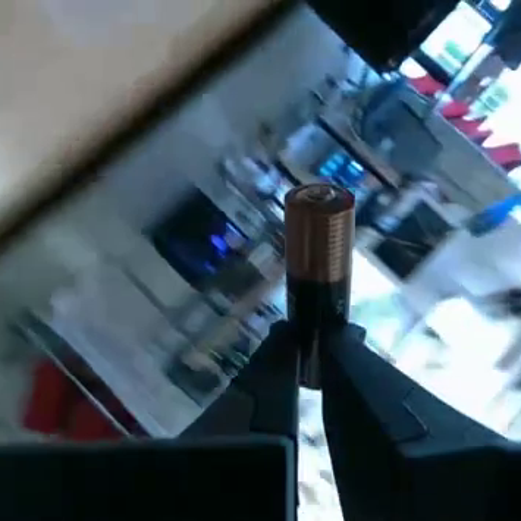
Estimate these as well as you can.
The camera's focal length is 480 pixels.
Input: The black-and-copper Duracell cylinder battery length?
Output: 41 mm
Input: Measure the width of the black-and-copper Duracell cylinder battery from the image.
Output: 13 mm
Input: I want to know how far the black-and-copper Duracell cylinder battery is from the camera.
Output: 97 mm
